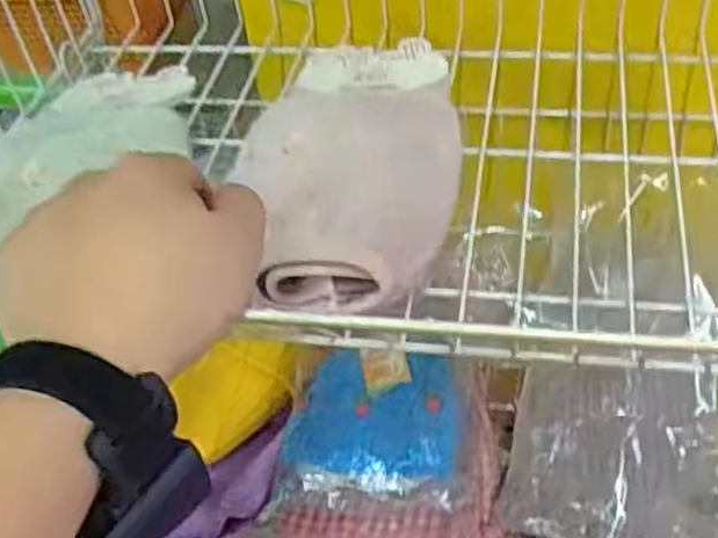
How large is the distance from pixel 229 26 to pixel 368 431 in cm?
36.5

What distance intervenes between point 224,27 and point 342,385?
33.0cm

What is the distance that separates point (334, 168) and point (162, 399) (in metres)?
0.225

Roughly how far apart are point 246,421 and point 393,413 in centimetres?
13.5

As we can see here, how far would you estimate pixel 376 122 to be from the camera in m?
0.505

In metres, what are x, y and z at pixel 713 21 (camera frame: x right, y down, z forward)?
(0.274, -0.192, 0.636)

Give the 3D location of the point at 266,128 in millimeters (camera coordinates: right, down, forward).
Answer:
(-62, -94, 566)

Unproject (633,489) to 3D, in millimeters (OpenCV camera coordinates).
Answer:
(196, 158, 590)

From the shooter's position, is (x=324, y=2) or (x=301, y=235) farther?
(x=324, y=2)

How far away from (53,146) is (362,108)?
0.711 ft

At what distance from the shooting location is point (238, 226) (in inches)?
13.29

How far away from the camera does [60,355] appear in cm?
27.6

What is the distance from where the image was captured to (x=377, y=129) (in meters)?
0.501

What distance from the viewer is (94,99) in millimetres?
676

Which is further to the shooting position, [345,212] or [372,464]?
[372,464]

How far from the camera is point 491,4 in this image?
66.9 cm

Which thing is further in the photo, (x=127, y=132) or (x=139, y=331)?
(x=127, y=132)

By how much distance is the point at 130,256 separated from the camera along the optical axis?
0.311 m

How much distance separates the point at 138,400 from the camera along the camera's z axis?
282mm

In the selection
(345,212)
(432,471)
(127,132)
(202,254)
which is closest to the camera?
(202,254)

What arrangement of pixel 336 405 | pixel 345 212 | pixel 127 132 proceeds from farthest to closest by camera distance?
pixel 336 405
pixel 127 132
pixel 345 212

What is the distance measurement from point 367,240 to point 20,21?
35.18 inches

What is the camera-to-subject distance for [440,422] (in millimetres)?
697
